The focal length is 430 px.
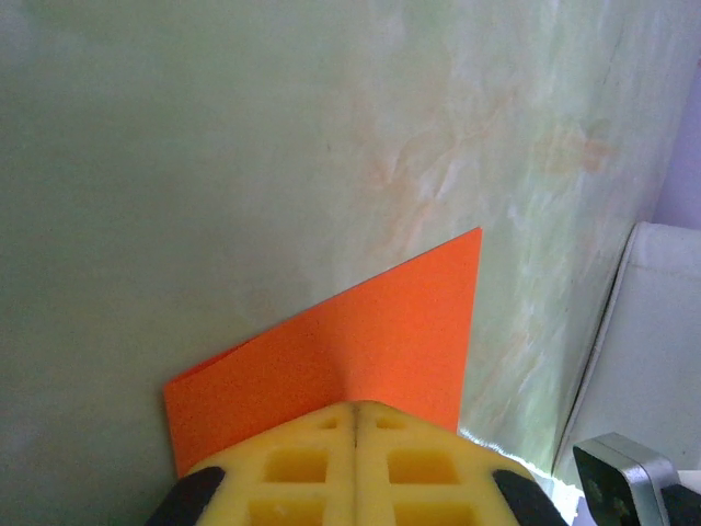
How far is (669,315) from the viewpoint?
34.1 centimetres

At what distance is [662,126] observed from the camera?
0.363m

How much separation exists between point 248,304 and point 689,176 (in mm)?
596

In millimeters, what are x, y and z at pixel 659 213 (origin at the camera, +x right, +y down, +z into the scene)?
(370, -59, 509)

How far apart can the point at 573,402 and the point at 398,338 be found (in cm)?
32.7

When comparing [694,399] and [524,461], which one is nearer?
[524,461]

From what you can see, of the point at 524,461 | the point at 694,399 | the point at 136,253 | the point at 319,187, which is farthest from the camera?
the point at 694,399

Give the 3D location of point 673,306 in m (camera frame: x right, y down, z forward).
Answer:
(0.258, 0.035, 0.341)

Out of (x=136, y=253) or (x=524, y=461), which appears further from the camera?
(x=524, y=461)

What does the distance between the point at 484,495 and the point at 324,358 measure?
38 mm

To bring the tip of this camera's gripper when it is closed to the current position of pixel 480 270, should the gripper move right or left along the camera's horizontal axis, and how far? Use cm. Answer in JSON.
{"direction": "right", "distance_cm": 4.0}

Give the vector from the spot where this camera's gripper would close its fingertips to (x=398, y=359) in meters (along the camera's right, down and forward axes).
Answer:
(0.011, -0.005, 0.013)

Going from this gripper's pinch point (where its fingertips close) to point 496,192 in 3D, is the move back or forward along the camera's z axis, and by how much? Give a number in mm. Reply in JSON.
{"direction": "forward", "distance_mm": 35}

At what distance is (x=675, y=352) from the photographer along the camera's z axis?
1.092 feet

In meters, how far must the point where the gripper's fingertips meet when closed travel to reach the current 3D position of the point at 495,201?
0.075

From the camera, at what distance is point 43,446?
0.049m

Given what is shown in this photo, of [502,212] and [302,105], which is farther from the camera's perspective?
[502,212]

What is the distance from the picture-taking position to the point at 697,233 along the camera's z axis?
352mm

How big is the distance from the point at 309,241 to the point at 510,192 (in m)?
0.090

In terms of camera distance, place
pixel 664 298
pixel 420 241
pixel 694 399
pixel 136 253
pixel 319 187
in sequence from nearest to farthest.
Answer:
pixel 136 253 → pixel 319 187 → pixel 420 241 → pixel 694 399 → pixel 664 298

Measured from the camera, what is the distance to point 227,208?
0.198ft

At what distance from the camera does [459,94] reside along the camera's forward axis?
0.327 feet

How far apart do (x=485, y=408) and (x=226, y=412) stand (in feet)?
0.446

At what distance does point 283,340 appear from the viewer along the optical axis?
0.075m

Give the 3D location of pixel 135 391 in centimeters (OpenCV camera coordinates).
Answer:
(-2.8, 1.7, 5.6)

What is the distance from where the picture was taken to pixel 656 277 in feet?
1.155
